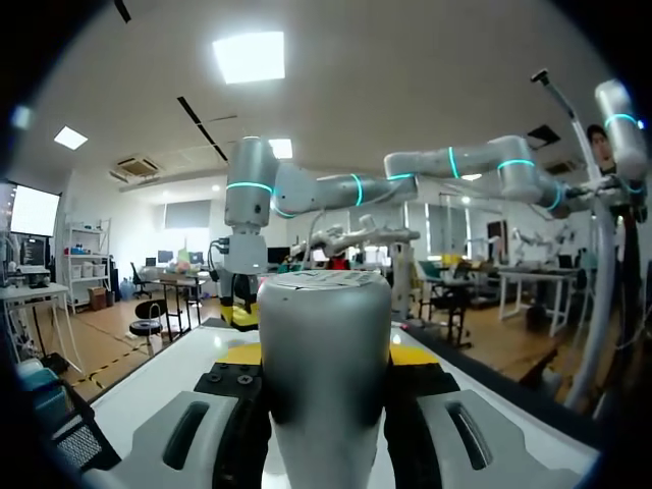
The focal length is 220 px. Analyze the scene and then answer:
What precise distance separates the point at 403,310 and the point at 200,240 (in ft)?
14.49

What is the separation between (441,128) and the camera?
228.1 cm

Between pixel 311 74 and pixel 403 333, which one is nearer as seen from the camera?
pixel 403 333

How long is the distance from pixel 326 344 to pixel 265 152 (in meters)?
0.43

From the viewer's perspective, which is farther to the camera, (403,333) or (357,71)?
(357,71)

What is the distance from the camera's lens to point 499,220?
3.99m

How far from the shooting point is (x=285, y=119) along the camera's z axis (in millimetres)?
2286

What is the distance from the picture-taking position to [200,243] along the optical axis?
14.047ft

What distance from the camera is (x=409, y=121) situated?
2.26m

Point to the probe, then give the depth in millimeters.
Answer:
[324,367], 64 millimeters

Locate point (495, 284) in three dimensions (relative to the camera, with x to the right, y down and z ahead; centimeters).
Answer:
(342.5, 68.2, 351.0)

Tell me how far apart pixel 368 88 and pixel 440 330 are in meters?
2.81

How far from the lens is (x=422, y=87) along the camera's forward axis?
1.57 meters

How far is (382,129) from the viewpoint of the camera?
252.6 centimetres

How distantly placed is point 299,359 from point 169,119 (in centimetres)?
304.8

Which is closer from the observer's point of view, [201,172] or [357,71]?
[357,71]

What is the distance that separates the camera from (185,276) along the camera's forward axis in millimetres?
1708

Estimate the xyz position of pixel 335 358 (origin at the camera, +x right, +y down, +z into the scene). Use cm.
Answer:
(0.1, 3.5, 6.5)
